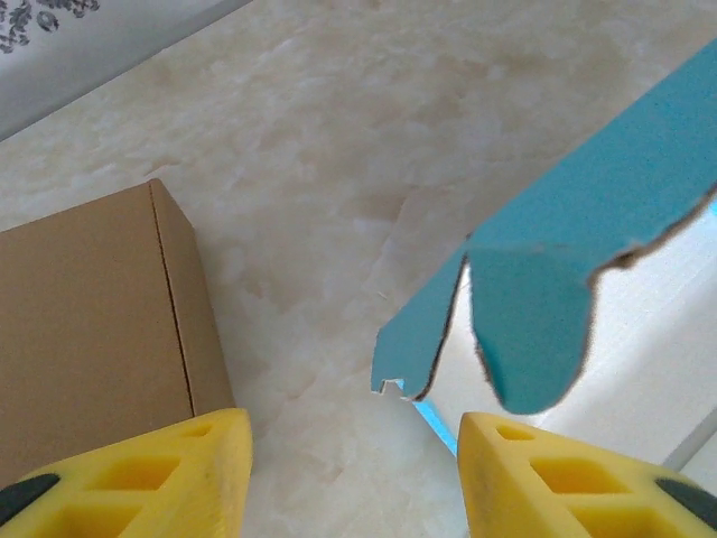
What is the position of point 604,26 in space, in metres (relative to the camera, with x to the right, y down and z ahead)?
(0.196, -0.191, 0.337)

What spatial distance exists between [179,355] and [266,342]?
6.0 cm

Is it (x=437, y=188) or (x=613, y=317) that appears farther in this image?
(x=437, y=188)

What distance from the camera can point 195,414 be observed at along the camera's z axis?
0.609 feet

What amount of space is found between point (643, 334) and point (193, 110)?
13.16 inches

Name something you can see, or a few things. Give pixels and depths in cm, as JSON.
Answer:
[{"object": "flat brown cardboard box", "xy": [90, 337], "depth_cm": 20.4}]

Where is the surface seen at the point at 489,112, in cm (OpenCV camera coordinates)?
(9.7, -11.3, 30.9)

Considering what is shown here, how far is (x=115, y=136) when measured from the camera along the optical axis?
33.4cm

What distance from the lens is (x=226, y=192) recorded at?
0.985 ft

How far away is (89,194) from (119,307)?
0.477 ft

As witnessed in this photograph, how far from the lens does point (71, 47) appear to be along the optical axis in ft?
1.172

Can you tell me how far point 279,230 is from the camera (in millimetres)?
283

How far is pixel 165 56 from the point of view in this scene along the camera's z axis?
37.1 cm

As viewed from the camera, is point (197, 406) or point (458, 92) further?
point (458, 92)

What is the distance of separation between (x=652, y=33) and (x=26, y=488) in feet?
1.435

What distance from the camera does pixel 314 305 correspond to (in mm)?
257

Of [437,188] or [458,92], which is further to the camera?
[458,92]

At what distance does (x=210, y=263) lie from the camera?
27.6cm
